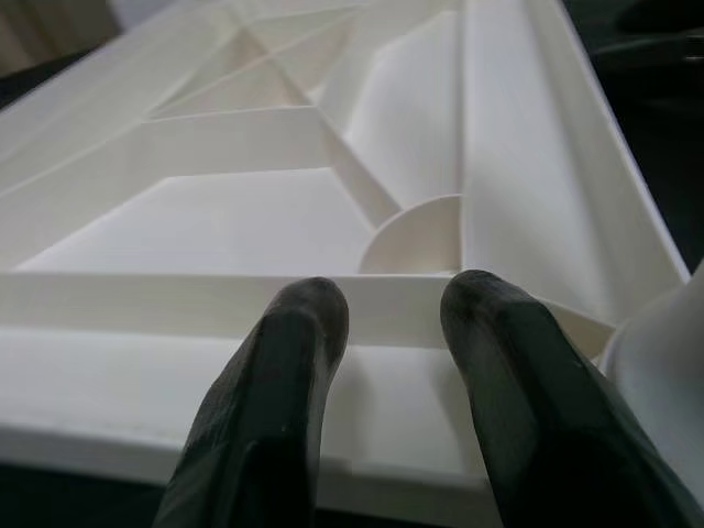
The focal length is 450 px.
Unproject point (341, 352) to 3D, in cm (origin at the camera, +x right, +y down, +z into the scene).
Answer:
(-0.3, 1.9, 9.7)

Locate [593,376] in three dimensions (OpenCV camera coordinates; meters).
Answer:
(0.033, 0.016, 0.061)

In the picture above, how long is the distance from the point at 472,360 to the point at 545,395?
2.1 cm

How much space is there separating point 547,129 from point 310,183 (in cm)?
10.2

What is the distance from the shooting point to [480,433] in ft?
0.258

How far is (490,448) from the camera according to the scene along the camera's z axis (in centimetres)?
7.4

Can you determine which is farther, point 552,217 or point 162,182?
point 162,182

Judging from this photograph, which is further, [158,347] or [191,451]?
[158,347]

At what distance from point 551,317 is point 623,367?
3.3cm

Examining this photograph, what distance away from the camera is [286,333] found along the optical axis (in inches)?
2.78

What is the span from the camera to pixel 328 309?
3.36 inches

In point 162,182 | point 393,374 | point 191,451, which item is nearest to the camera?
point 191,451

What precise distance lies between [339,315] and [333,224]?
0.269 feet

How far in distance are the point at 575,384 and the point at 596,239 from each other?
9.7cm

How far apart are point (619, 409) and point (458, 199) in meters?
0.101

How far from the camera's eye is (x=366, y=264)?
0.143m

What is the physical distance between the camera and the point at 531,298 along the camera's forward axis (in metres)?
0.077

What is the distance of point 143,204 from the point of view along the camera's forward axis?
8.32 inches

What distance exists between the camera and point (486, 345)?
76 millimetres

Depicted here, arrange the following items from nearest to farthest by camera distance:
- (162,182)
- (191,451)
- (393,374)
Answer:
(191,451) < (393,374) < (162,182)

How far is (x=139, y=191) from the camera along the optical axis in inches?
8.44

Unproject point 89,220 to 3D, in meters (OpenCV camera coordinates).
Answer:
(-0.121, -0.020, 0.201)

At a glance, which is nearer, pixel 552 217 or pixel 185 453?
pixel 185 453
